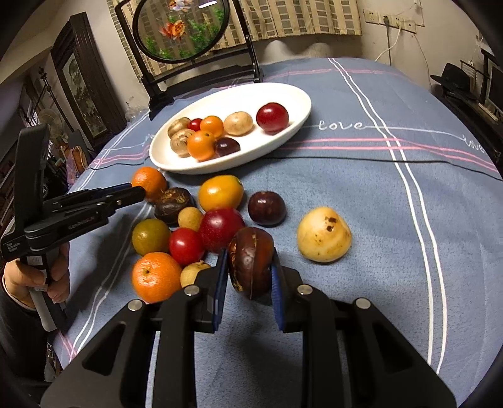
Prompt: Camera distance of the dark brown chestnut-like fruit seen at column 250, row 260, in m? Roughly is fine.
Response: 0.09 m

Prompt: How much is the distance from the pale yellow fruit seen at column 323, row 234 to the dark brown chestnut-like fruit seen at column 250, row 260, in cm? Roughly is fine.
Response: 5 cm

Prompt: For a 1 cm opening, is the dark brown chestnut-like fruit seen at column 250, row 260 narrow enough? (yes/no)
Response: no

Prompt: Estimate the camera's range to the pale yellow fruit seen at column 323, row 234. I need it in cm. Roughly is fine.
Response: 11 cm

